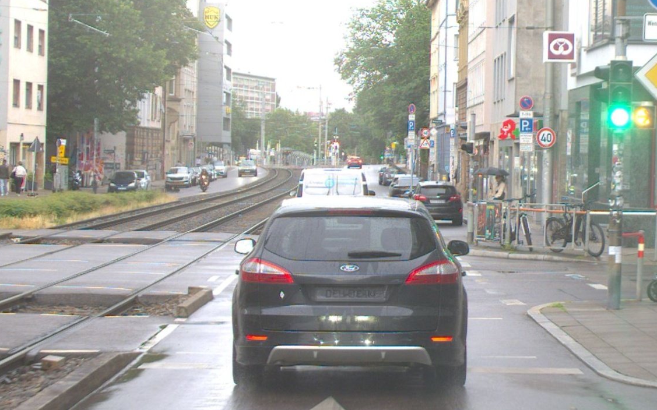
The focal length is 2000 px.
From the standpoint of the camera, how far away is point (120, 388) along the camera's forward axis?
15.6 m

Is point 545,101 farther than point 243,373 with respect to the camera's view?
Yes

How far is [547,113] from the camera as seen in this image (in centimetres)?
5898

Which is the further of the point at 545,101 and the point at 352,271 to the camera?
the point at 545,101

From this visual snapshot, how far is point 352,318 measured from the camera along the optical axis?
14.1 m

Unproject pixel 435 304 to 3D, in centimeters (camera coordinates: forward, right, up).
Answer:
(1423, 76, -70)

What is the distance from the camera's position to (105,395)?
1472cm

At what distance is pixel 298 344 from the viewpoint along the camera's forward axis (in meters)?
14.1

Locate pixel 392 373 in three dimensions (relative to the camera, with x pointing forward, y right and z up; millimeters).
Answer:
(15057, 479, -1262)

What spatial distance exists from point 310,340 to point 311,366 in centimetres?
20

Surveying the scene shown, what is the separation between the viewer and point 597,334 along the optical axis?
807 inches

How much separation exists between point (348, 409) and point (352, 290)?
2.76 feet

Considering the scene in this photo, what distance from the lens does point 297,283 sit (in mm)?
14253

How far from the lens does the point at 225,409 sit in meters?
14.1

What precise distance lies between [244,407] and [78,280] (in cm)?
1674

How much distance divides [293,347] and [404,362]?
2.62ft

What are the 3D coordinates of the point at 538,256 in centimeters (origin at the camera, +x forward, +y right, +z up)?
(4165, 440, -108)

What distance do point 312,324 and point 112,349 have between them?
16.1 feet

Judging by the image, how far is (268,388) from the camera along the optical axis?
14208 millimetres

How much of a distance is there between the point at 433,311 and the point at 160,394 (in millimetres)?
2140

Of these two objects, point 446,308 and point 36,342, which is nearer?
point 446,308

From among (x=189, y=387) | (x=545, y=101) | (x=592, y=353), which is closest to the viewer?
(x=189, y=387)

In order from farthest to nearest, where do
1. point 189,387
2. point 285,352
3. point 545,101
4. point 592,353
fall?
point 545,101 → point 592,353 → point 189,387 → point 285,352
